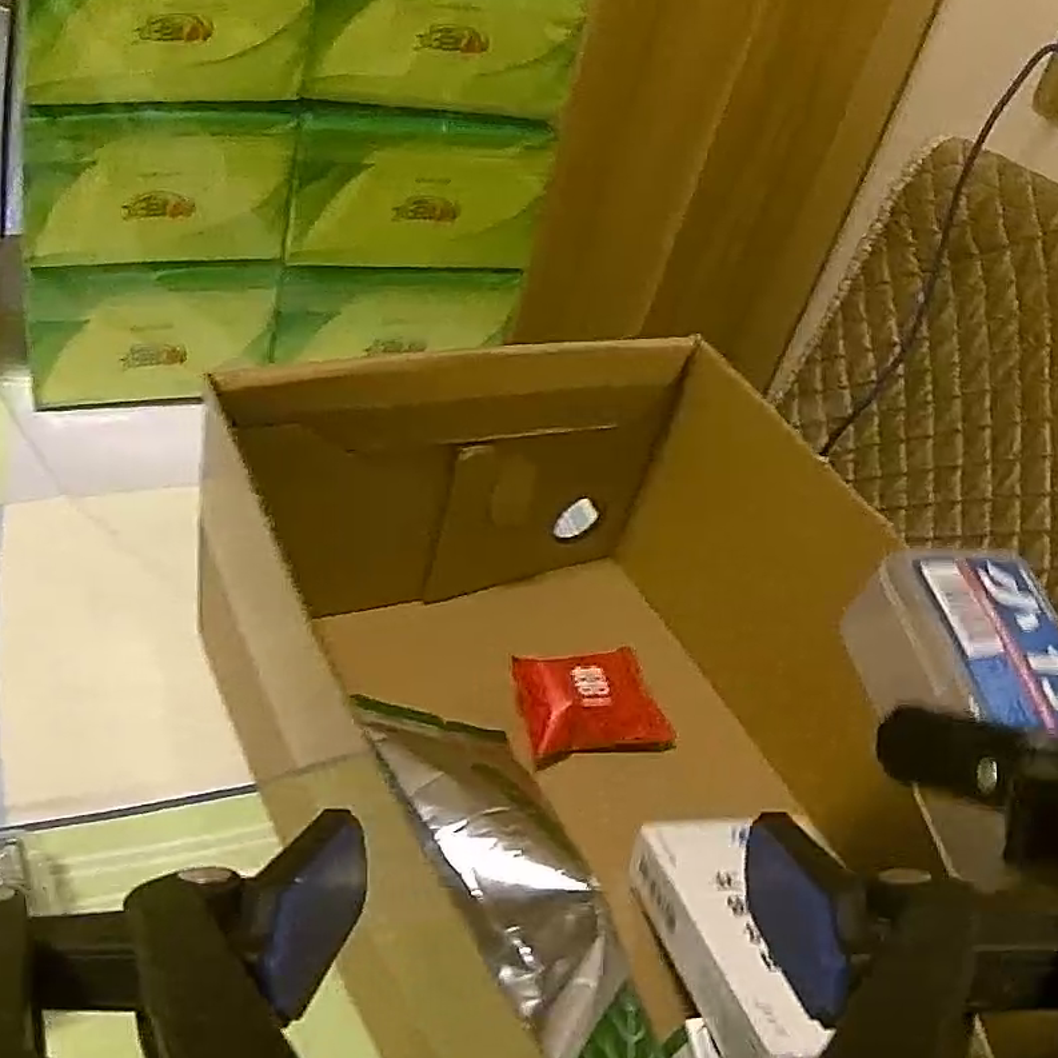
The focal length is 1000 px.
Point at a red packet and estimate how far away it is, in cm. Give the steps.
Location: (590, 702)
Endpoints: (519, 714), (651, 694)
Size in pixels = sqrt((651 - 519)^2 + (714 - 694)^2) = 134 px
Real size: about 5.7 cm
Depth = focal length * real size / size in pixels = 1000 * 5.7 / 134 = 42.5 cm
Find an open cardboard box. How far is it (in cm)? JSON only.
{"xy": [263, 593], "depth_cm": 27.8}
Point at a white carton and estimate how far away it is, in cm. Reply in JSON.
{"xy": [710, 926], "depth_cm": 30.2}
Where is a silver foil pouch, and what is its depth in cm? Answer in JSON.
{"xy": [496, 846], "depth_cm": 30.8}
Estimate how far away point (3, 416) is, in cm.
45.2
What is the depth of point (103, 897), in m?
0.304
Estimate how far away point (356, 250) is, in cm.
47.0
